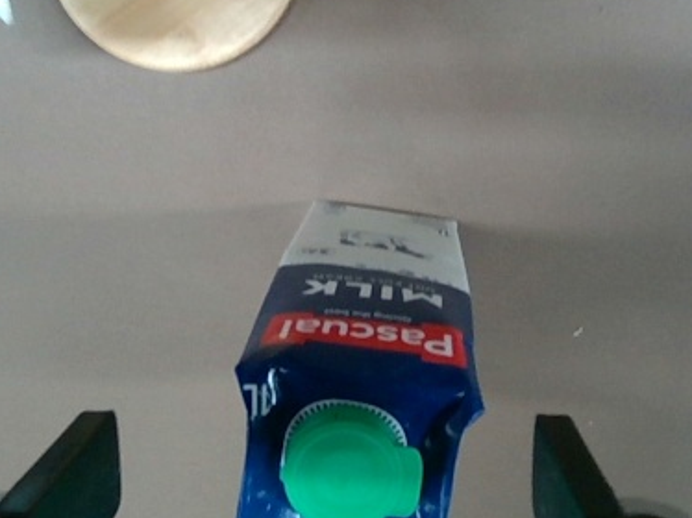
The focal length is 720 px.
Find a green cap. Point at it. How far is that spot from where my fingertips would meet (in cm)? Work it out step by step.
Where the fingertips would meet: pixel (325, 458), depth ≈ 16.4 cm
Green cap: pixel (350, 467), depth ≈ 17.9 cm
Forward = object depth − fingertip depth = 17.9 − 16.4 = 1.5 cm
Right of the fingertips ≈ 0.5 cm
Down from the fingertips ≈ 0.8 cm
Straight-line distance = √(forward² + right² + down²) = √(1.5² + 0.5² + 0.8²) = 1.8 cm
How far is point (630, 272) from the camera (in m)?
0.37
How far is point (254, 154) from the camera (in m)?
0.37
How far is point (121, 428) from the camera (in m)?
0.40
